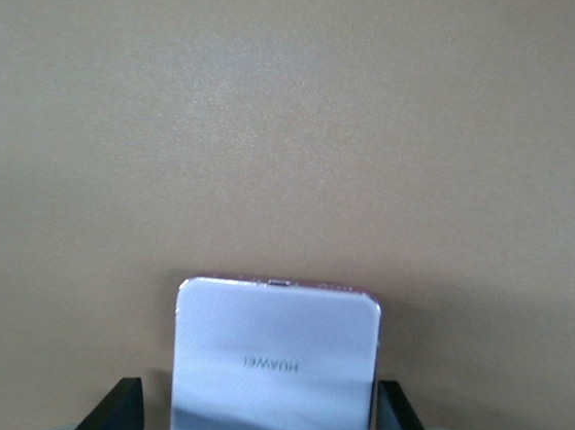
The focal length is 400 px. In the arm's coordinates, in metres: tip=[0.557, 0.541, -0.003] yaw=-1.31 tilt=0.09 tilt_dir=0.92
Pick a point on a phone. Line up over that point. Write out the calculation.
Phone: at (277, 354)
Spot straight below the gripper: (263, 390)
Offset right in the image ≈ 0.007 m
Offset up in the image ≈ 0.022 m
Image right, in the arm's axes = (cos(yaw), sin(yaw)) = (cos(-1.31), sin(-1.31)) = (0.258, -0.966)
Image up, in the arm's axes = (-sin(yaw), cos(yaw)) = (0.966, 0.258)
Move = offset right * image right + offset up * image up = 0.007 * (0.258, -0.966) + 0.022 * (0.966, 0.258) = (0.023, -0.001) m
Goal = tip + move = (0.557, 0.541) + (0.023, -0.001) = (0.580, 0.540) m
Distance to move = sqrt(0.023^2 + (-0.001)^2) = 0.023 m
Already lined up (within 0.02 m)? 0.023 >= 0.02, so no
